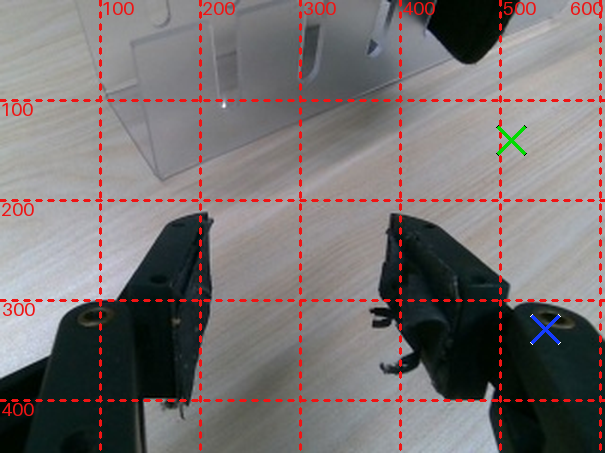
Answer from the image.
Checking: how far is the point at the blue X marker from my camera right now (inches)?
2.7
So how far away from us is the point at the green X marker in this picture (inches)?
9.0
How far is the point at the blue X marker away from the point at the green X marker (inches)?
7.3
